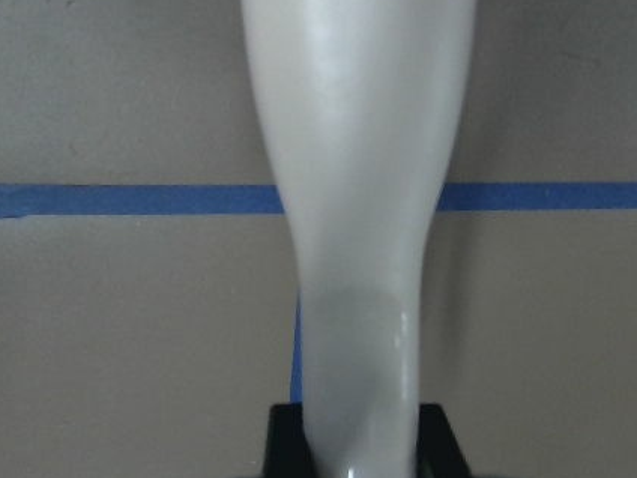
Operator: How far into the scene is the spot at pixel (48, 283), counting from the camera? Reply in plain English.
Robot: The camera is 20.5 cm from the spot at pixel (48, 283).
Operator: Please compute the straight-line distance between the spot at pixel (48, 283) and the spot at pixel (275, 227). Reply in plain English.
Robot: I get 6.9 cm.
Operator: Could you tell me how far apart the spot at pixel (32, 113) and the spot at pixel (283, 146) really are? Reply in plain English.
Robot: Around 7.9 cm.
Operator: Please report the distance between the lens and the spot at pixel (5, 110). Reply in plain English.
Robot: 17.5 cm or so.
Operator: What depth would a depth sensor at the camera report for the spot at pixel (283, 146)? Reply in plain English.
Robot: Around 13.7 cm.
Operator: How far into the scene is the spot at pixel (26, 122), counting from the camera? Reply in plain English.
Robot: Approximately 17.8 cm.
Operator: Let me know the depth of the spot at pixel (96, 130). Reply in plain English.
Robot: About 18.1 cm.
